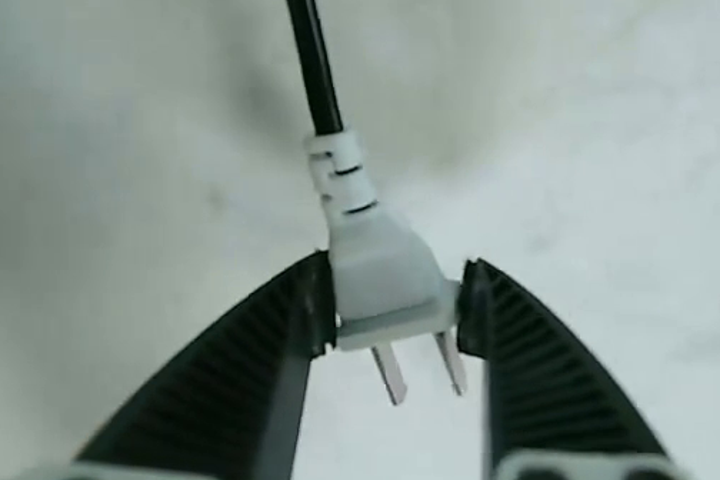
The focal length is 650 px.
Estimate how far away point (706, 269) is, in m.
0.148
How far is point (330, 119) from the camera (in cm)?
11.4
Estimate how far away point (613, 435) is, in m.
0.085
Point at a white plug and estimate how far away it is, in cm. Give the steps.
Location: (393, 293)
Edges: (333, 273), (433, 257)
Size in pixels = sqrt((433 - 333)^2 + (273 - 257)^2) = 101 px
Real size ≈ 1.9 cm
Depth = focal length * real size / size in pixels = 650 * 1.9 / 101 = 12.2 cm
